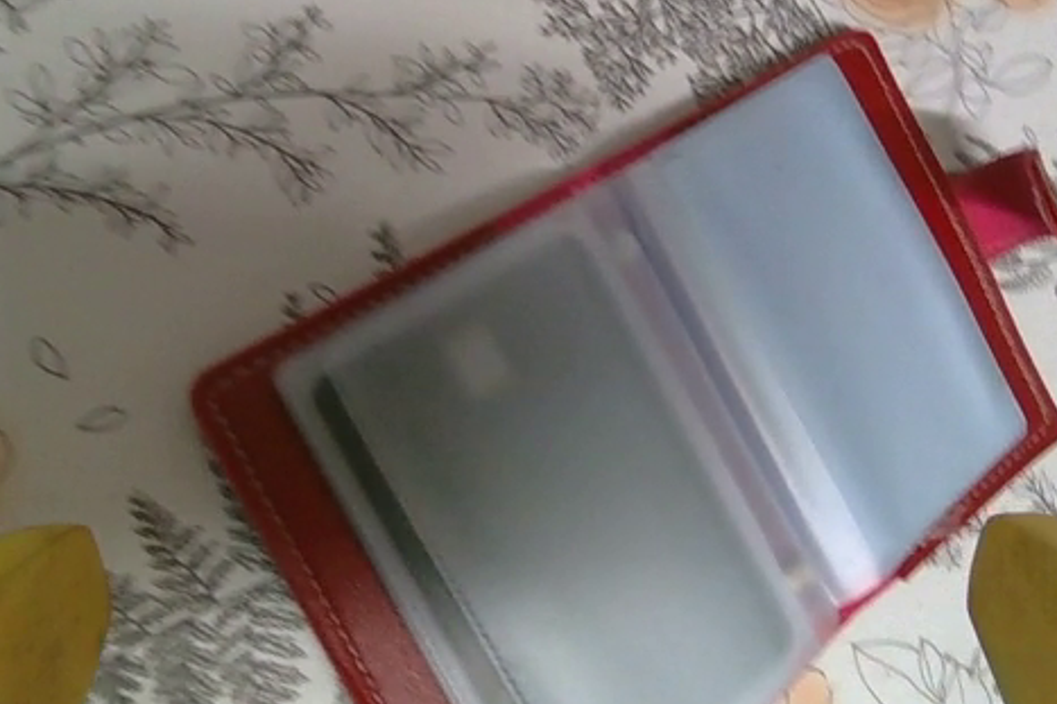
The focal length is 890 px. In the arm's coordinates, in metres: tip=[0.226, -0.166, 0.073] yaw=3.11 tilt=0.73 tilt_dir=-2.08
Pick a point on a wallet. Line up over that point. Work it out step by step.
Wallet: pixel (315, 533)
Where the gripper would land: (418, 508)
Offset right in the picture ≈ -0.015 m
Offset up in the picture ≈ -0.003 m
Picture right, in the arm's axes = (cos(yaw), sin(yaw)) = (cos(3.11), sin(3.11)) = (-1.000, 0.032)
Picture up, in the arm's axes = (-sin(yaw), cos(yaw)) = (-0.032, -1.000)
Move = offset right × picture right + offset up × picture up = -0.015 × (-1.000, 0.032) + (-0.003) × (-0.032, -1.000) = (0.015, 0.003) m
New position = tip + move = (0.226, -0.166) + (0.015, 0.003) = (0.241, -0.163) m
Length of the move = √(0.015² + 0.003²) = 0.015 m
Already lined up (within 0.02 m)? 0.015 < 0.02, so yes
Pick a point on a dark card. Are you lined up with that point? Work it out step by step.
Dark card: pixel (539, 485)
Where the gripper would land: (418, 508)
Offset right in the picture ≈ 0.021 m
Offset up in the picture ≈ 0.003 m
Picture right, in the arm's axes = (cos(yaw), sin(yaw)) = (cos(3.11), sin(3.11)) = (-1.000, 0.032)
Picture up, in the arm's axes = (-sin(yaw), cos(yaw)) = (-0.032, -1.000)
Move = offset right × picture right + offset up × picture up = 0.021 × (-1.000, 0.032) + 0.003 × (-0.032, -1.000) = (-0.021, -0.002) m
New position = tip + move = (0.226, -0.166) + (-0.021, -0.002) = (0.205, -0.168) m
Length of the move = √((-0.021)² + (-0.002)²) = 0.021 m
Lined up (within 0.02 m)? 0.021 ≥ 0.02, so no
